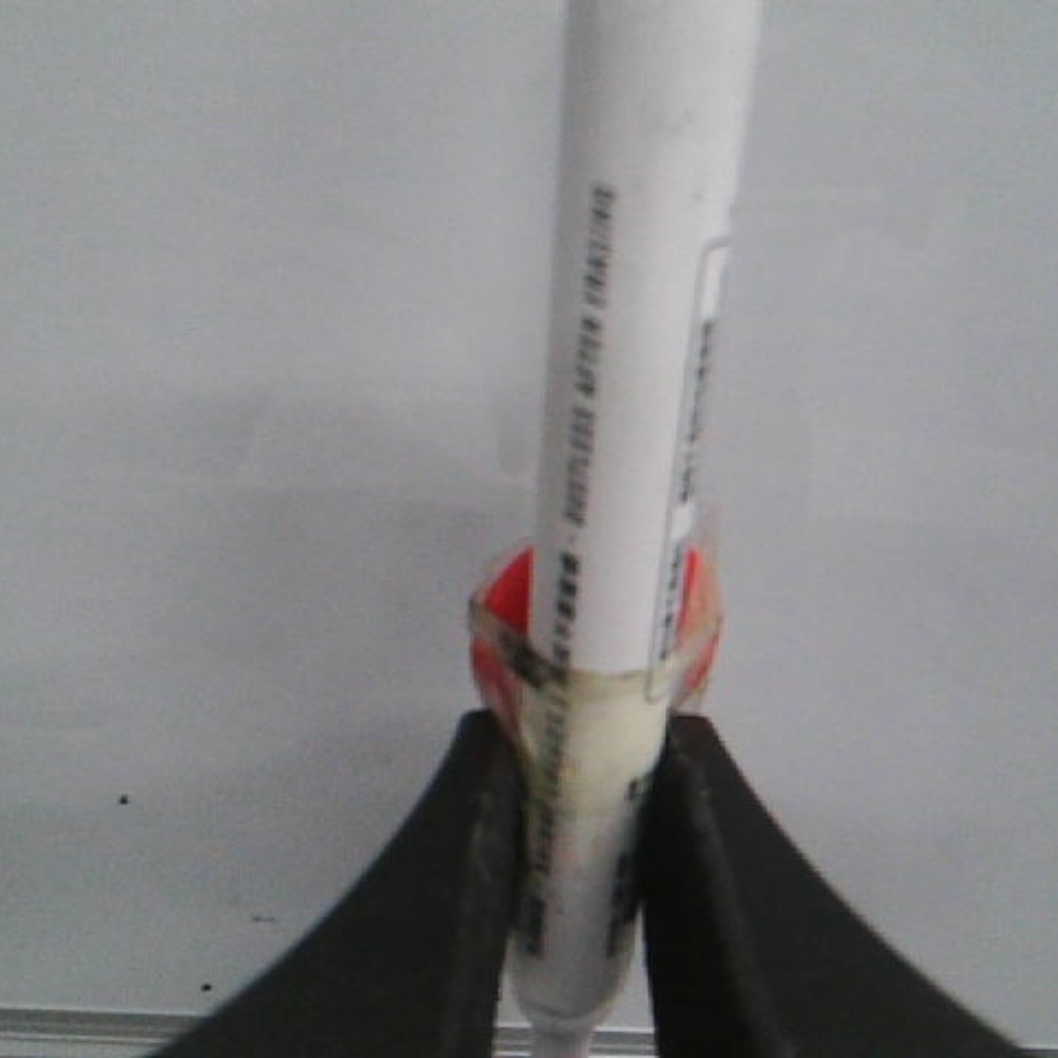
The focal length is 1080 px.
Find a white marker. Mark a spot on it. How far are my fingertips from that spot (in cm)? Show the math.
Where the fingertips would meet: at (585, 793), depth ≈ 11.6 cm
White marker: at (655, 71), depth ≈ 7.9 cm
Ahead = object depth - fingertip depth = 7.9 - 11.6 = -3.7 cm
Right of the fingertips ≈ 0.5 cm
Down from the fingertips ≈ -6.3 cm
Distance = sqrt(ahead^2 + right^2 + down^2) = sqrt((-3.7)^2 + 0.5^2 + (-6.3)^2) = 7.3 cm
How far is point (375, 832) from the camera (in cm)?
18.5
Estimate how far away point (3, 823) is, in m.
0.182
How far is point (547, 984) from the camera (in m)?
0.112
